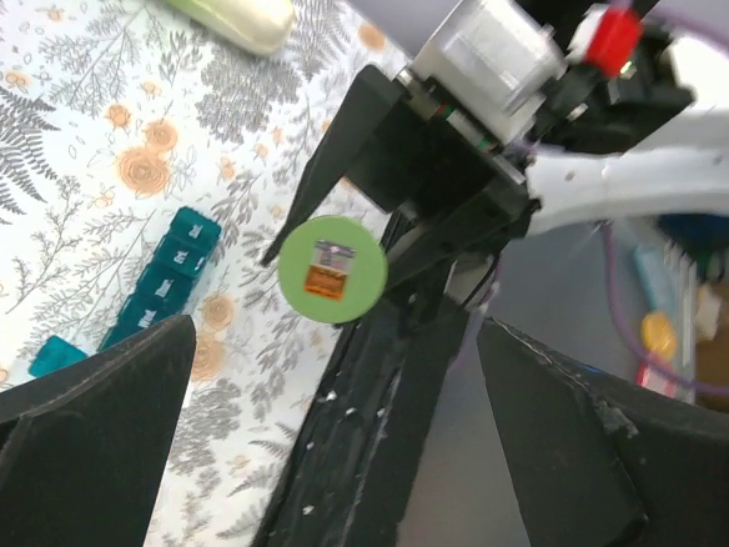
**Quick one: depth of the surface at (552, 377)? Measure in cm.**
Approximately 9.9 cm.

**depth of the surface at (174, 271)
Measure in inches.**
Approximately 15.2 in.

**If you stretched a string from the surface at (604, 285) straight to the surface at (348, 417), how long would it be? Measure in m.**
Approximately 0.491 m.

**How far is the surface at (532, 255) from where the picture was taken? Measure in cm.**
Approximately 68.0 cm.

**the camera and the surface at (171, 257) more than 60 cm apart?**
No.

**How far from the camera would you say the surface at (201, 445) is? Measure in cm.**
Approximately 38.4 cm.

